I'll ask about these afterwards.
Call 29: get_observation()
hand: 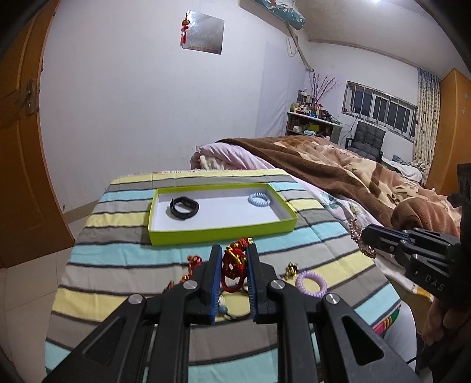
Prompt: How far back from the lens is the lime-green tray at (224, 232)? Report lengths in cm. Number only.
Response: 31

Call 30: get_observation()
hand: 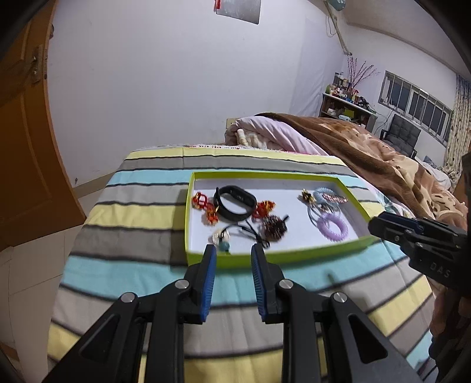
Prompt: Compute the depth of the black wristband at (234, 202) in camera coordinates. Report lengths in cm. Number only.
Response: 28

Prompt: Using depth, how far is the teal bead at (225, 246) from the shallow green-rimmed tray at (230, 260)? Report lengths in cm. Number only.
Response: 3

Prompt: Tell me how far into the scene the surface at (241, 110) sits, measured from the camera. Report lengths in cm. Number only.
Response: 139

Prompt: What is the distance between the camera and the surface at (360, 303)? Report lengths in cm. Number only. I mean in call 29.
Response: 20

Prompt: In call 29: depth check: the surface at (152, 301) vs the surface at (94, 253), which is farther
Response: surface at (94, 253)

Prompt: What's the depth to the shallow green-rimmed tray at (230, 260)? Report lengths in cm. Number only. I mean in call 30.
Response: 18

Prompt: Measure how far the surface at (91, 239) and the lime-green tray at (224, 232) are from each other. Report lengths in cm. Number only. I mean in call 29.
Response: 26

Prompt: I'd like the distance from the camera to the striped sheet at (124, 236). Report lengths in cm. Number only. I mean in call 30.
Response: 20

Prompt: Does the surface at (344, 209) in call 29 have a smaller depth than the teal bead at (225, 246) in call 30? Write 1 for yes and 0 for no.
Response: 0

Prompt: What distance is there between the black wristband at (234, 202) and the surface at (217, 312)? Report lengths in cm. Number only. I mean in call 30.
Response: 16

